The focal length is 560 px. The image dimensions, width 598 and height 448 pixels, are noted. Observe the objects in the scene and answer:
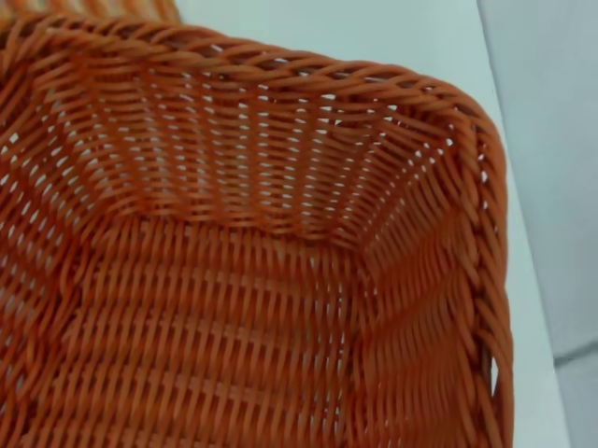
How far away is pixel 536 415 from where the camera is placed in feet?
1.018

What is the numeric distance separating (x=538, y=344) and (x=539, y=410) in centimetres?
3.7

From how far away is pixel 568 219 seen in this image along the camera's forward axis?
12.94 inches

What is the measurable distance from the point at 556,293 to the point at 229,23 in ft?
0.865

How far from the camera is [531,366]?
12.72 inches

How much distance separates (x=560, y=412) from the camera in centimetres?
31.4

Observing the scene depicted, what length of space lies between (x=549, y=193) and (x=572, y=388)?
11.5cm

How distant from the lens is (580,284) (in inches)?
12.31

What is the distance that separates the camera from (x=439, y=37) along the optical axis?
0.427 metres

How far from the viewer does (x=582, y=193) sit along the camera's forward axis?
1.051ft

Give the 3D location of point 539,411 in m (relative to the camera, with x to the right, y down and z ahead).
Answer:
(0.128, 0.102, 0.312)

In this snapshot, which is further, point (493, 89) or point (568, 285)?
point (493, 89)

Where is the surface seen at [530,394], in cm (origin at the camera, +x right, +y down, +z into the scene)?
(12.4, 9.3, 31.5)

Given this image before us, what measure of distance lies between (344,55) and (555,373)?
0.241m

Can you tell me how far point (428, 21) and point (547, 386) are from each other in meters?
0.272

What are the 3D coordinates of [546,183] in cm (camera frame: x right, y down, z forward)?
(14.8, -2.6, 35.2)

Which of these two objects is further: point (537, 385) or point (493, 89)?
point (493, 89)

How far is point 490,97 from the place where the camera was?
16.30 inches

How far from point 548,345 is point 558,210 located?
0.080 metres

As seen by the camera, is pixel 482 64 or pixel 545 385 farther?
pixel 482 64

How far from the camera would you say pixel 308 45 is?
0.386 meters
